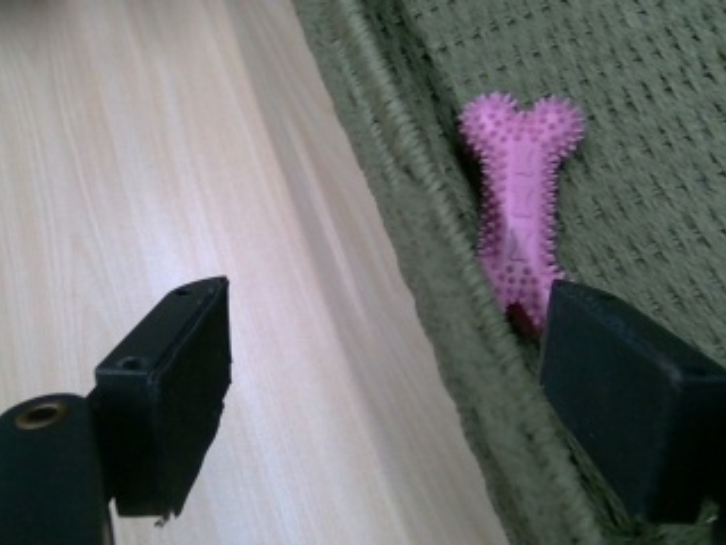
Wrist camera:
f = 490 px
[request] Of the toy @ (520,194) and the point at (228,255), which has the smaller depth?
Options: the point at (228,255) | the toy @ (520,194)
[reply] the toy @ (520,194)
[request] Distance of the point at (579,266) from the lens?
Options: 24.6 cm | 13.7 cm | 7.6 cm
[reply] 24.6 cm
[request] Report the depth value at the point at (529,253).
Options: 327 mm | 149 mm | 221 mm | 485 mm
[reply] 221 mm
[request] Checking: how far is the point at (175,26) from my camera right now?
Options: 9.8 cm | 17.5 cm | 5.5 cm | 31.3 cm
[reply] 31.3 cm
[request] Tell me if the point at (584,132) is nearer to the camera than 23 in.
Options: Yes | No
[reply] Yes
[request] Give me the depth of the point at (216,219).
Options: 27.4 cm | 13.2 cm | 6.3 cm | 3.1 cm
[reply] 27.4 cm
